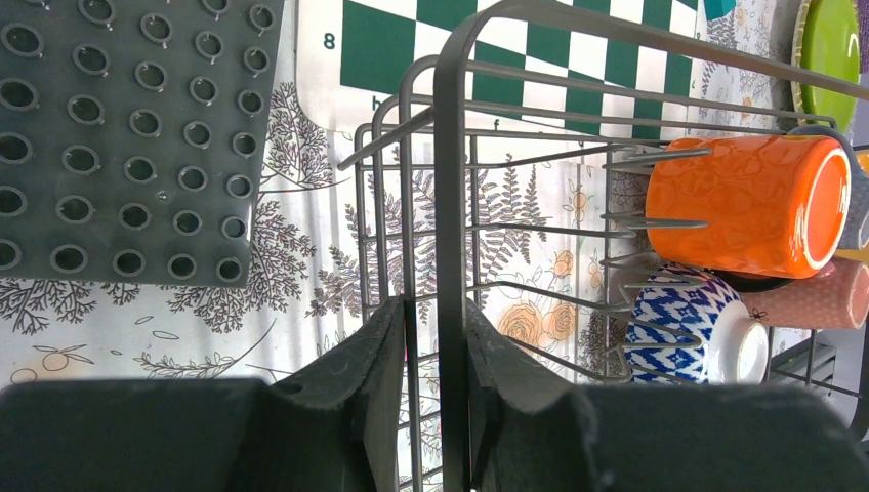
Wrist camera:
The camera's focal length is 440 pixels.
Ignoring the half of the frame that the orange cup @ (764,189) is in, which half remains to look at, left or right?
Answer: Left
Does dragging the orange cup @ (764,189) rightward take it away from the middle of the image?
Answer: Yes
